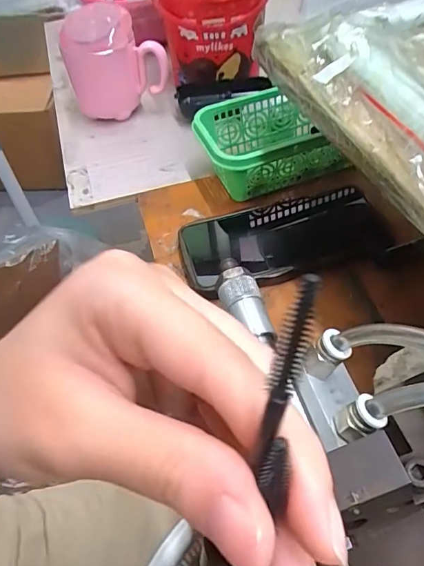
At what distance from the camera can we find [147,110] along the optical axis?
53.4cm

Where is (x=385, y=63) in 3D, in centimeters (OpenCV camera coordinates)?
(9.9, -12.5, 25.6)

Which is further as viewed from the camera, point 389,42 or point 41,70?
point 41,70

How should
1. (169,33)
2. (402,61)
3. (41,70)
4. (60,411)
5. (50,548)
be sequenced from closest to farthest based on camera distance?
(60,411)
(402,61)
(50,548)
(169,33)
(41,70)

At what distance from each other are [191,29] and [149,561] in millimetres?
520

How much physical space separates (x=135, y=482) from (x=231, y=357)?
0.034 metres

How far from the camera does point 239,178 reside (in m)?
0.387

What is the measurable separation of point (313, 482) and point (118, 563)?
364 mm

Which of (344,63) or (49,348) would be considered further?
(344,63)

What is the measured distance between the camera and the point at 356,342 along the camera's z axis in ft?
0.610

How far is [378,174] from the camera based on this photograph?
0.756 ft

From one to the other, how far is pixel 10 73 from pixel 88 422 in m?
1.570

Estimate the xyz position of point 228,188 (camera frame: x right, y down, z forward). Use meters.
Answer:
(0.015, -0.083, 0.397)

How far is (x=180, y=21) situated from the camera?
47.3 centimetres

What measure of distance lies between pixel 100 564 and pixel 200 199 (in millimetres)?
338

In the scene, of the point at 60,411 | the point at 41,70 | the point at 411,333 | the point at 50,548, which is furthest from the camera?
the point at 41,70

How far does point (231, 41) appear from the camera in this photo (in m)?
0.482

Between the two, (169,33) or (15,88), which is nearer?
(169,33)

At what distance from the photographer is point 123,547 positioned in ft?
1.264

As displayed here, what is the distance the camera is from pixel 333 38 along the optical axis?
0.290m

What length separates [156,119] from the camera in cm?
52.2

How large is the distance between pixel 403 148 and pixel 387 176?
1.6cm

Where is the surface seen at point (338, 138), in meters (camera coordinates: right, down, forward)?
(0.073, -0.083, 0.259)
